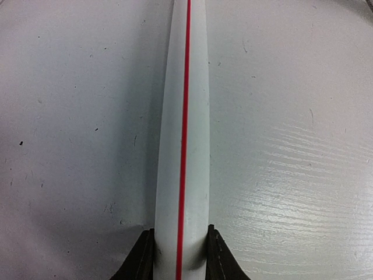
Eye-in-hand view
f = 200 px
For the fingertips to be even with the red-striped low pipe at column 182, row 128, the arm must advance 3.6 cm.
In the eye-in-hand camera, the up/down gap between the gripper's aim and the red-striped low pipe at column 182, row 128 is 4.5 cm up.
